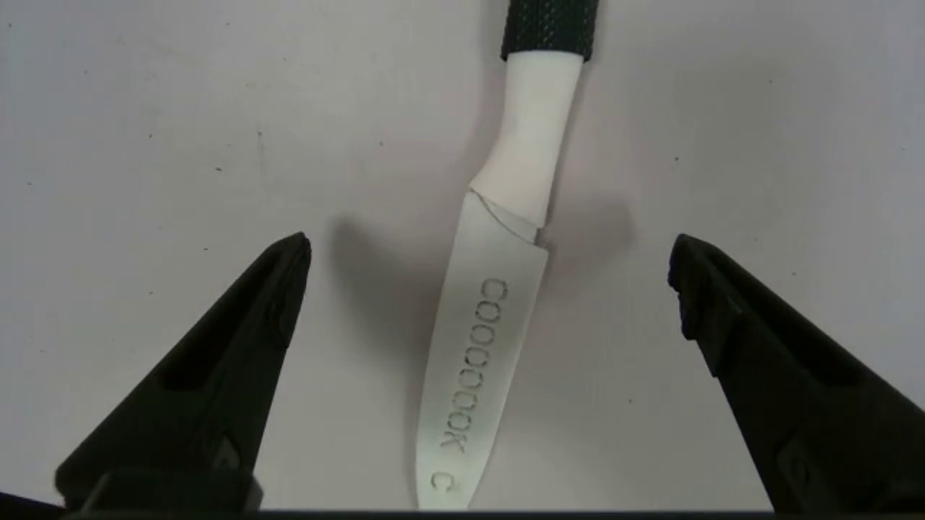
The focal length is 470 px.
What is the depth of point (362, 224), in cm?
14.1
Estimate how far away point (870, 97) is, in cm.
13.3
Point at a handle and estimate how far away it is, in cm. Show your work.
Pixel: (551, 23)
Opposite edges: (506, 30), (593, 30)
Size in pixels = 593 - 506 = 87 px
Actual size ~ 2.2 cm
Distance = focal length * actual size / size in pixels = 470 * 2.2 / 87 = 11.9 cm
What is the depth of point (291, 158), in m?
0.138
